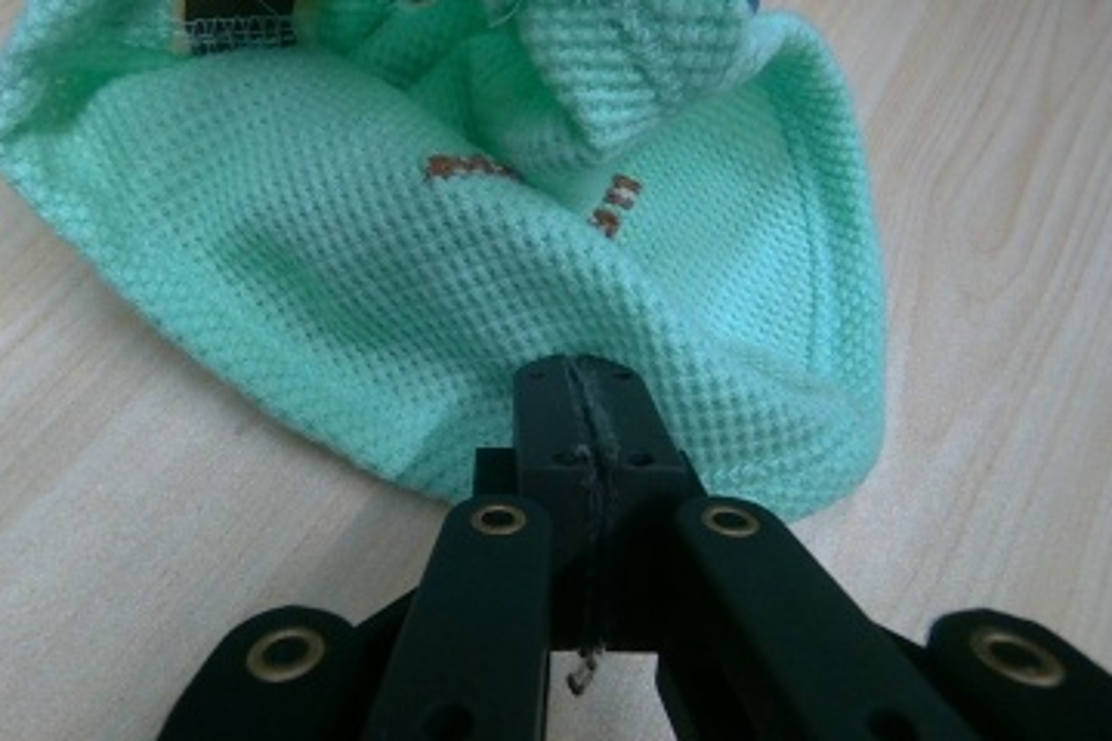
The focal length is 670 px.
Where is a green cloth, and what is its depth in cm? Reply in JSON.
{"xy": [424, 199], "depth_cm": 8.9}
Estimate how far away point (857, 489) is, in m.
0.121
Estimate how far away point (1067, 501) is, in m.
0.130
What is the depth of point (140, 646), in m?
0.096
